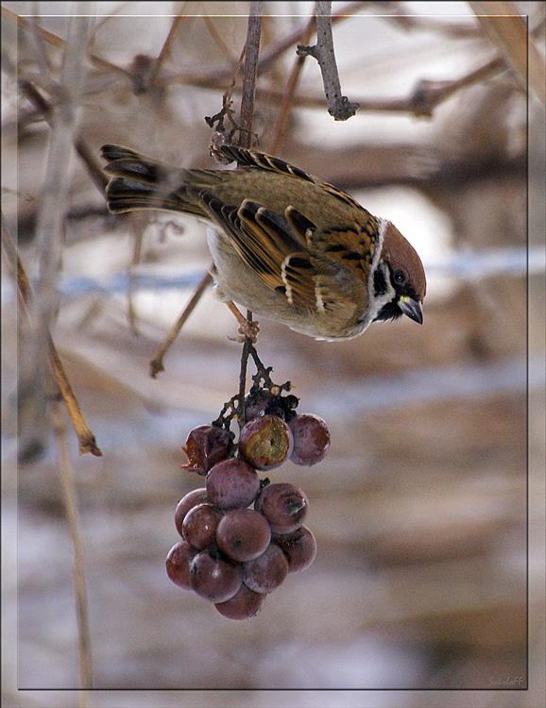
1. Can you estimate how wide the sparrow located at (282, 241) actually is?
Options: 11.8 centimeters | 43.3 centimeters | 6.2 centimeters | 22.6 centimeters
6.2 centimeters
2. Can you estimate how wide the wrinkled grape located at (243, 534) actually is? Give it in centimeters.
1.9 centimeters
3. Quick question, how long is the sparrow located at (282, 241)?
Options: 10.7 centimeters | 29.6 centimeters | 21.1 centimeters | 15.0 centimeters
15.0 centimeters
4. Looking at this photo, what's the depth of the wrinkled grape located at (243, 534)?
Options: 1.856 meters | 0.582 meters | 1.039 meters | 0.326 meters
0.326 meters
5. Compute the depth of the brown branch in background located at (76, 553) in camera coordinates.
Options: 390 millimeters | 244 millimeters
390 millimeters
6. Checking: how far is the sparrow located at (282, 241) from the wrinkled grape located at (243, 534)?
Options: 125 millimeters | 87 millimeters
125 millimeters
